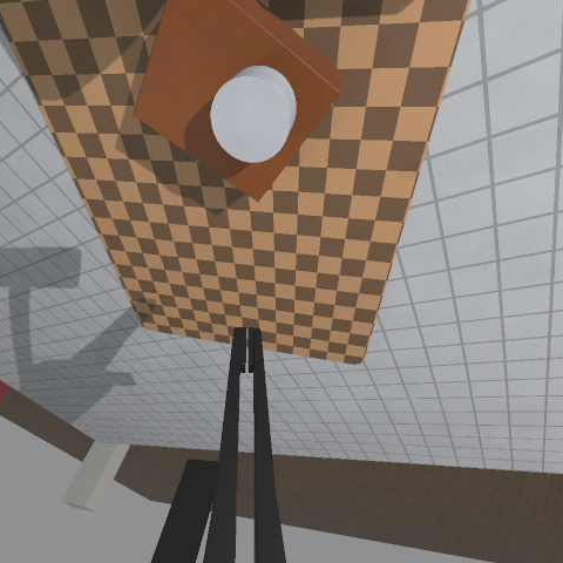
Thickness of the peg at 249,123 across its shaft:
3.2 cm
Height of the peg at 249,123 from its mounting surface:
1.9 cm
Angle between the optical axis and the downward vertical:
44 deg
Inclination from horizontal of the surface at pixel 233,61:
0 deg
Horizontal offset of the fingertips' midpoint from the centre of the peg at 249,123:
6.8 cm
